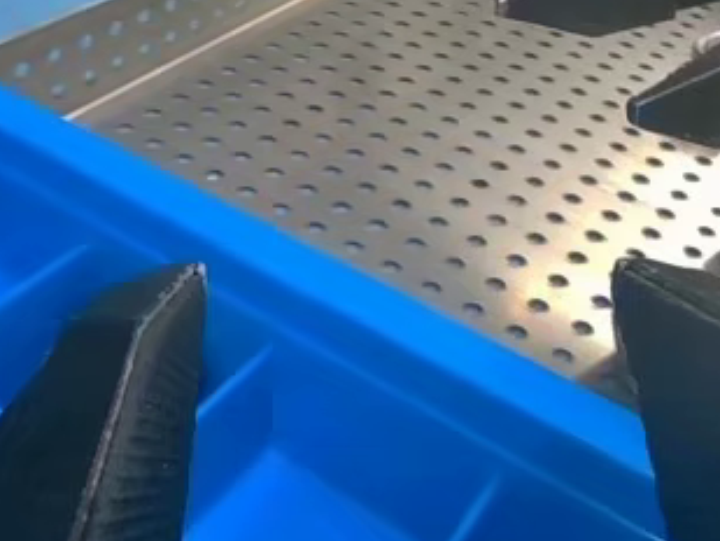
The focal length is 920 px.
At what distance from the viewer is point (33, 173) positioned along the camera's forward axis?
0.229m

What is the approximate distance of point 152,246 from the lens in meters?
0.215

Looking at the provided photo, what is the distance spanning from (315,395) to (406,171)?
0.488 feet

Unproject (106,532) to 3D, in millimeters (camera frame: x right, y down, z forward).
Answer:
(-18, 19, 66)

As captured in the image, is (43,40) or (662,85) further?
(43,40)

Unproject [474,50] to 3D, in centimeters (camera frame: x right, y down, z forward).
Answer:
(5.1, -10.0, 41.3)

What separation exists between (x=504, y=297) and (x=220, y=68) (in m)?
0.164

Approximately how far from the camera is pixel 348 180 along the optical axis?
1.070 feet

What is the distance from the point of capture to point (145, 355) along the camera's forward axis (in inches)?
3.12

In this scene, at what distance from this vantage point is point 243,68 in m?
0.380

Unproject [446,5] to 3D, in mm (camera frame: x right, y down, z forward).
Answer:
(42, -130, 446)

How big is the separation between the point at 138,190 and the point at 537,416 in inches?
4.14

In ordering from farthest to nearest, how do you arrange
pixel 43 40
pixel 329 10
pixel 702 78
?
pixel 329 10
pixel 43 40
pixel 702 78

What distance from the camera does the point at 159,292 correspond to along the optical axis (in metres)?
0.090

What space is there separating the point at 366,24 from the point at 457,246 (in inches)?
6.25

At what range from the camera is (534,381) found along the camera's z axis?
18.3cm

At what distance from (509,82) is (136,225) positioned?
22.4 centimetres

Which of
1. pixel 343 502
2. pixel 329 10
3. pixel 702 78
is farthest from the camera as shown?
pixel 329 10

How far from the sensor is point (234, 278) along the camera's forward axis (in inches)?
8.06

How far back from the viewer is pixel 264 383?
0.207 m

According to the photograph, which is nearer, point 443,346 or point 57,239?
point 443,346

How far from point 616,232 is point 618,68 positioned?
12.2cm

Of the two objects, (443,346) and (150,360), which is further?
(443,346)
